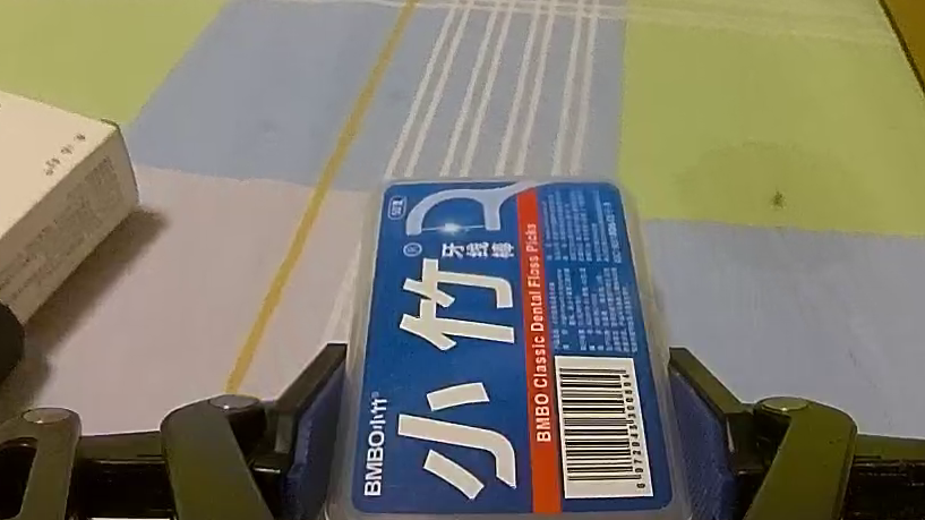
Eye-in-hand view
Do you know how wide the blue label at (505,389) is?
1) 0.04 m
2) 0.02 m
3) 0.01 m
1
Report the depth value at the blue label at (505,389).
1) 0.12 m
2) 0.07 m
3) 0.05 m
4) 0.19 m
1
